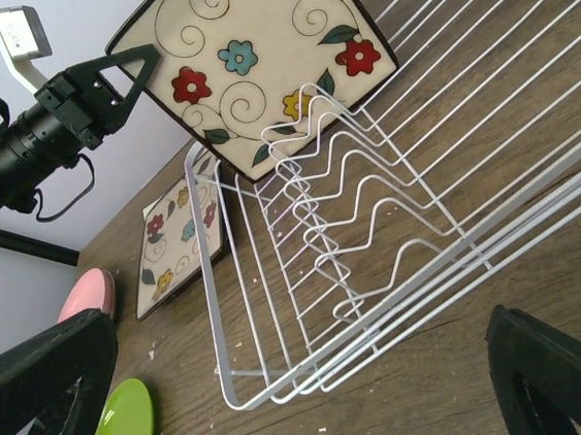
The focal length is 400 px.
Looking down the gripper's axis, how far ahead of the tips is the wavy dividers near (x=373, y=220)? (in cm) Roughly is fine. 27
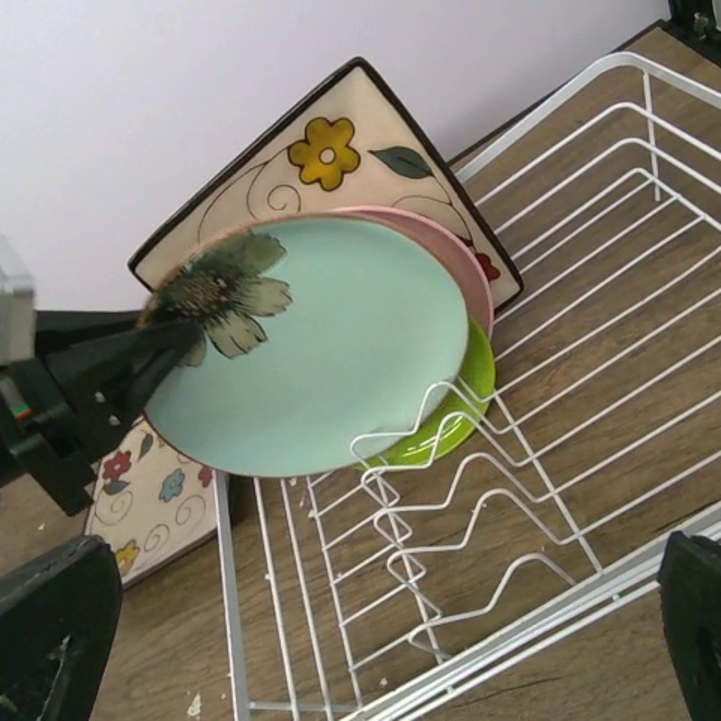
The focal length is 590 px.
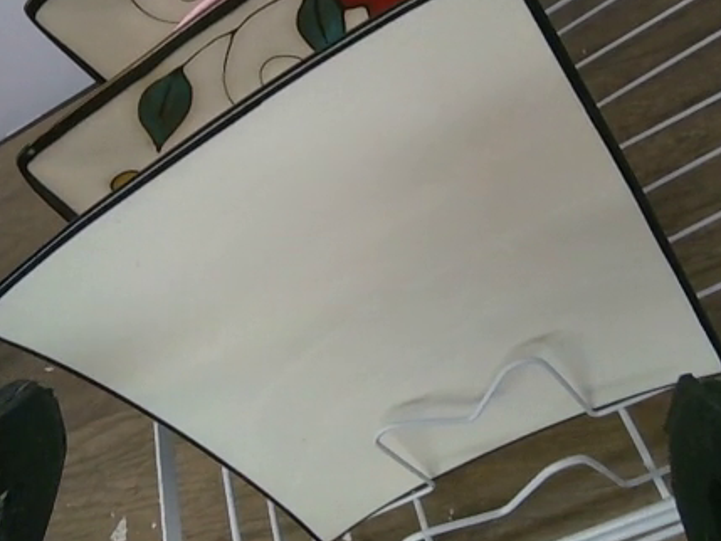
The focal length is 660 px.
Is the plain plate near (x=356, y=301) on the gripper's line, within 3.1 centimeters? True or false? False.
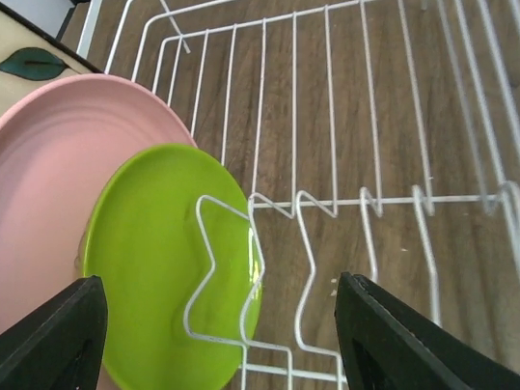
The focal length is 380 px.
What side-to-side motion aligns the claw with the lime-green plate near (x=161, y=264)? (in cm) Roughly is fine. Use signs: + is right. -3
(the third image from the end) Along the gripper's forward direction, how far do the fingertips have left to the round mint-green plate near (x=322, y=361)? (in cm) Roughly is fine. 26
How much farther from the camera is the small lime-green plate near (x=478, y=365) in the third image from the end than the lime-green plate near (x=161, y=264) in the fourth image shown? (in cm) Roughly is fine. 19
